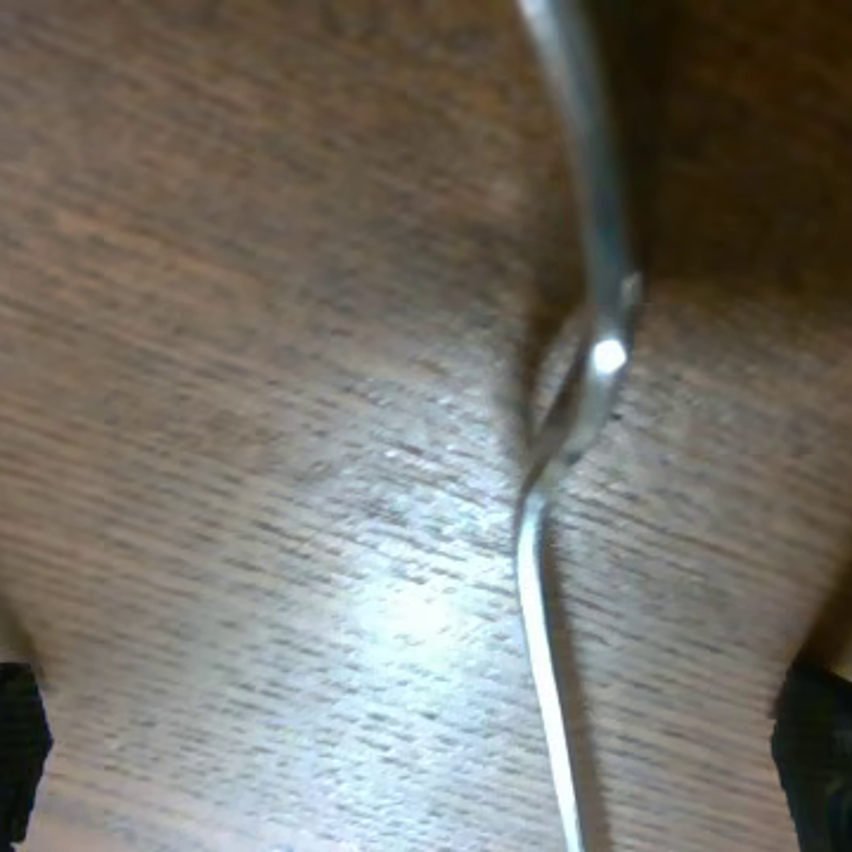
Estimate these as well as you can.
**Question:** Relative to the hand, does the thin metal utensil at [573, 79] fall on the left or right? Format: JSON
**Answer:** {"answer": "right"}

